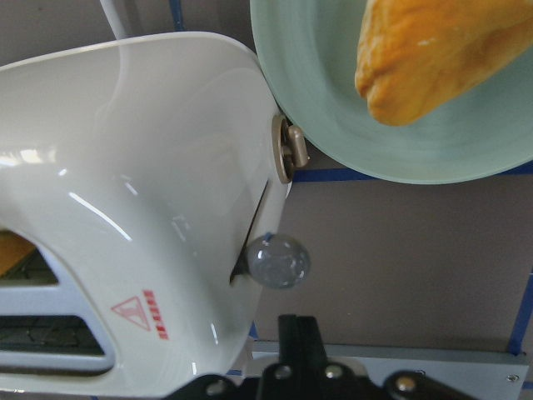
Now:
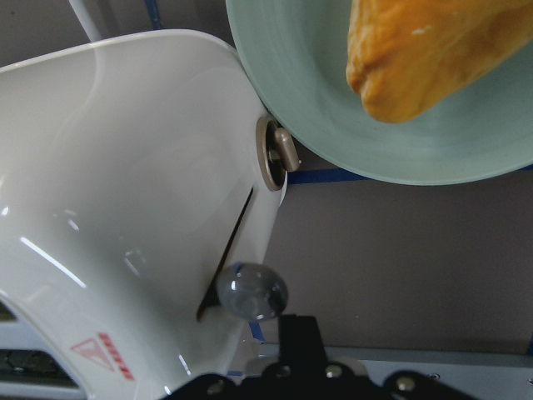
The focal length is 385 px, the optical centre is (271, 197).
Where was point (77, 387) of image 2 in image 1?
[104, 354]
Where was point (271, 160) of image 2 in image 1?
[284, 155]
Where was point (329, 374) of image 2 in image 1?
on the gripper
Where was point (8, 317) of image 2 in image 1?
[50, 281]
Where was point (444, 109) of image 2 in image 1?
[439, 116]
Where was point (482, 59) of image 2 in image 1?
[476, 71]
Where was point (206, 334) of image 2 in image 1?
[233, 300]
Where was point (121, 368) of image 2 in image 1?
[157, 327]
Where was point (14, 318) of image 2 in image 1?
[56, 282]
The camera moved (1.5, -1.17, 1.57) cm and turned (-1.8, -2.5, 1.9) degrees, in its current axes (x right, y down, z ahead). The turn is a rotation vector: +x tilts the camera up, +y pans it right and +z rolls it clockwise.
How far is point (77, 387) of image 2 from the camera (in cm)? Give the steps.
In image 1: (104, 354)
Lens distortion: small
With the camera's turn undone = (104, 354) rotated by (1.8, 2.5, -1.9) degrees = (130, 342)
Shift in x = 130 − 77 = 53 px
Pixels from centre = 130 − 271 = -141 px
Depth = (focal length × move right − pixels from centre × move ahead) / shift = (385 × 1.5 − (-141) × 1.57) / 53 = (577.5 − (-221.37)) / 53 = 798.87 / 53 = 15.1 cm
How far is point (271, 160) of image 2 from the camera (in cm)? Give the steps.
In image 1: (284, 155)
Lens distortion: small
With the camera's turn undone = (284, 155) rotated by (1.8, 2.5, -1.9) degrees = (299, 142)
Shift in x = 299 − 271 = 28 px
Pixels from centre = 299 − 271 = 28 px
Depth = (focal length × move right − pixels from centre × move ahead) / shift = (385 × 1.5 − 28 × 1.57) / 28 = (577.5 − 43.96) / 28 = 533.54 / 28 = 19.1 cm
